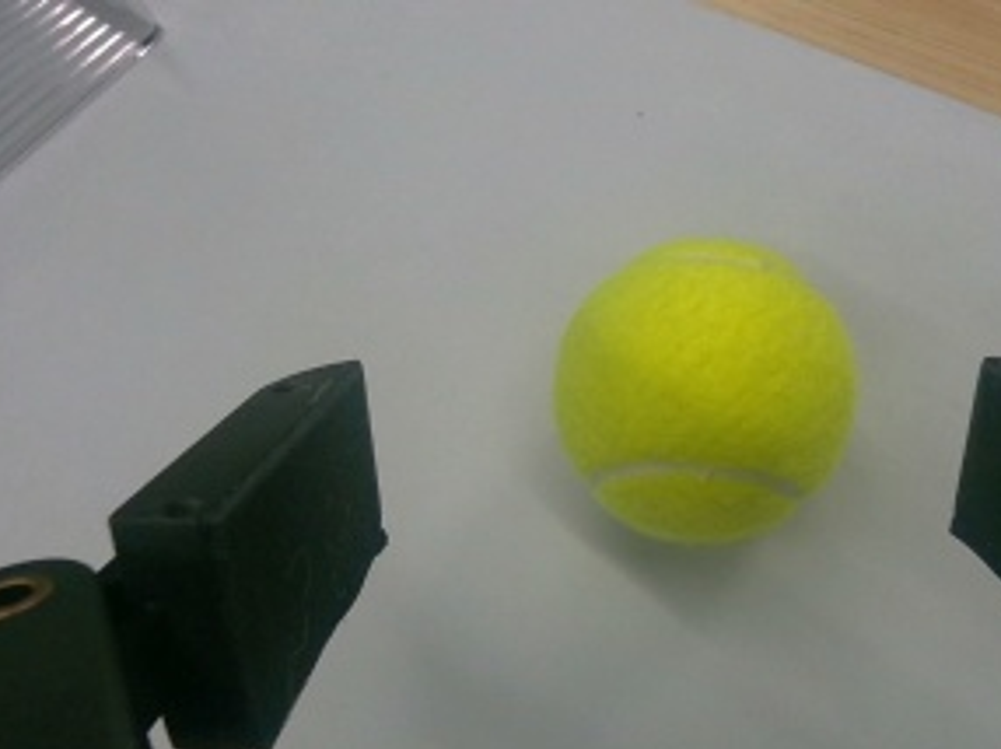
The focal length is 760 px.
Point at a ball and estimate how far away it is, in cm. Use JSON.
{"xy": [708, 386], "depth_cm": 14.1}
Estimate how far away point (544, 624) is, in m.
0.190
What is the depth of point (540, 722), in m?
0.181
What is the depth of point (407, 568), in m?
0.202
